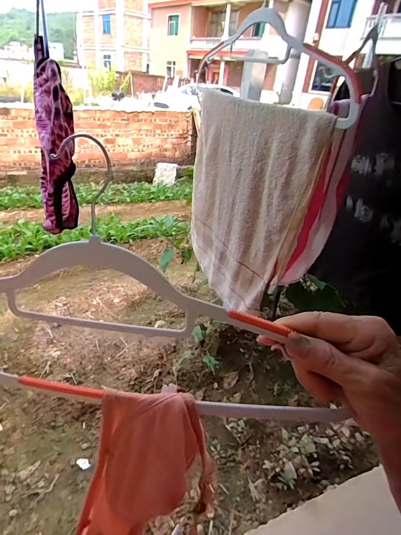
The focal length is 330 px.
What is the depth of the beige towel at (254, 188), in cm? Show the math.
Edges: (270, 103), (227, 309)
Physical size: about 39.9 cm
Size in pixels = sqrt((270 - 227)^2 + (309 - 103)^2) = 210 px
Depth = focal length * physical size / size in pixels = 330 * 39.9 / 210 = 62.7 cm
